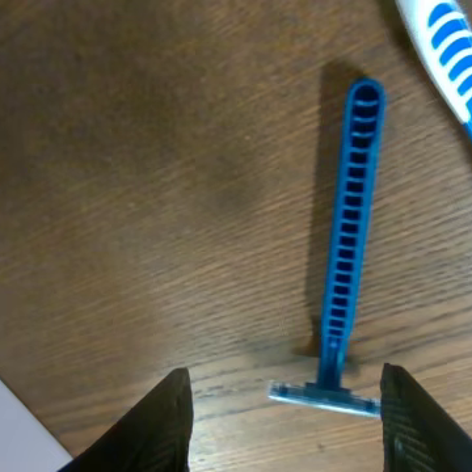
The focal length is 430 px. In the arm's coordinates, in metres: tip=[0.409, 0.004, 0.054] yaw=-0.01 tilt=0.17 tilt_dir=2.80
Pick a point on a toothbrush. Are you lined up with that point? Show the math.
Toothbrush: at (443, 38)
Where the gripper would land: (305, 269)
Gap right in the picture ≈ 0.034 m
Gap up in the picture ≈ 0.074 m
Picture right, in the arm's axes = (cos(yaw), sin(yaw)) = (cos(-0.01), sin(-0.01)) = (1.000, -0.010)
Picture up, in the arm's axes = (-sin(yaw), cos(yaw)) = (0.010, 1.000)
Move = gap right × picture right + gap up × picture up = 0.034 × (1.000, -0.010) + 0.074 × (0.010, 1.000) = (0.035, 0.074) m
Goal = tip + move = (0.409, 0.004) + (0.035, 0.074) = (0.444, 0.078) m
Length of the move = √(0.035² + 0.074²) = 0.082 m
Lined up (within 0.02 m)? 0.082 ≥ 0.02, so no
